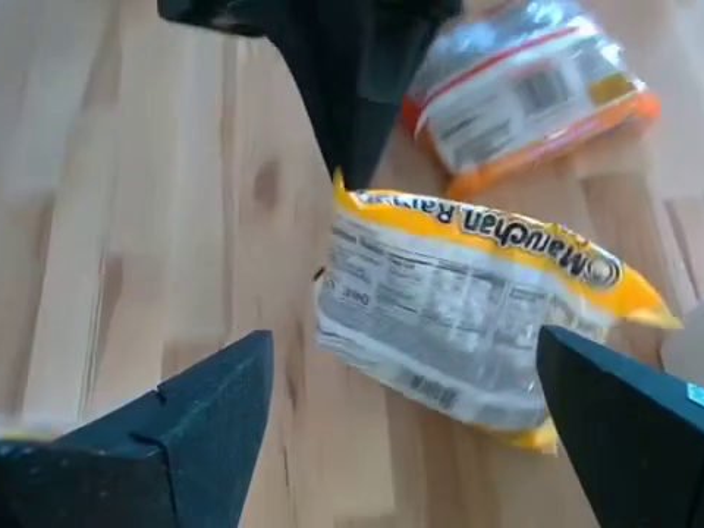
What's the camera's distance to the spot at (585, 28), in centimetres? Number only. 28.2
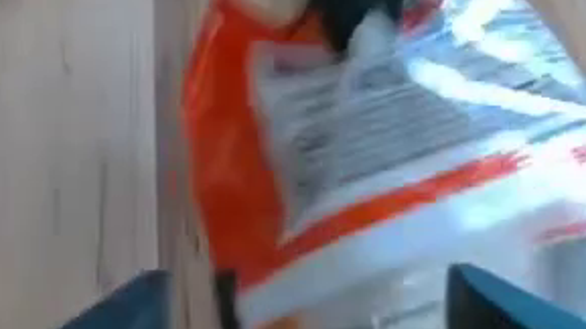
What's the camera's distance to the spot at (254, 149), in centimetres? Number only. 13.3
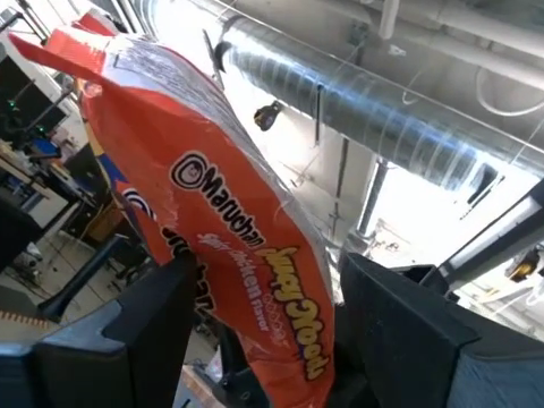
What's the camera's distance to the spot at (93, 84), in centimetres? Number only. 7.5
